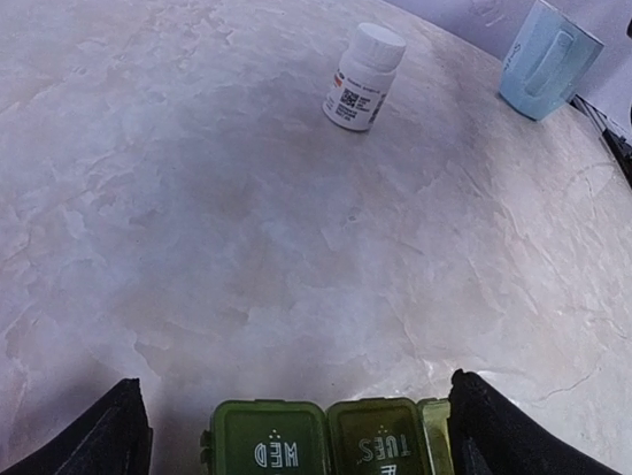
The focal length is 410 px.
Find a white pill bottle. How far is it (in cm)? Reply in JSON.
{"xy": [372, 58], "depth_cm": 20.6}
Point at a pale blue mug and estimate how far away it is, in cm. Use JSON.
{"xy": [553, 52], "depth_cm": 30.1}
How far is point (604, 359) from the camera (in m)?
0.168
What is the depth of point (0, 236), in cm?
12.3
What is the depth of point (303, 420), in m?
0.092
